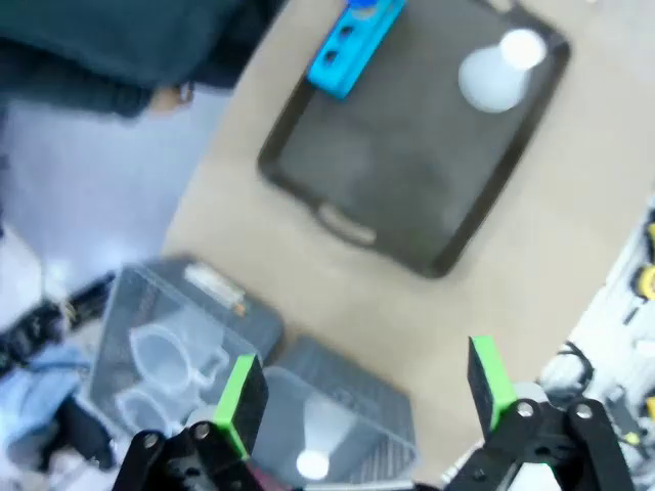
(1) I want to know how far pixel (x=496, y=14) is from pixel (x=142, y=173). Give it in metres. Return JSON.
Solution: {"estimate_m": 1.571}
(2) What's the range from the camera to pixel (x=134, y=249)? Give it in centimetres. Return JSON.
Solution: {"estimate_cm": 161.1}
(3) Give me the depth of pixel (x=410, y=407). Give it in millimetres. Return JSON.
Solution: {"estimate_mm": 500}
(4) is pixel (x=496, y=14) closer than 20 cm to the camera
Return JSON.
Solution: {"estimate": false}
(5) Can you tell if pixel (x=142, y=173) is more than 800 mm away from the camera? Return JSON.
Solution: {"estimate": true}
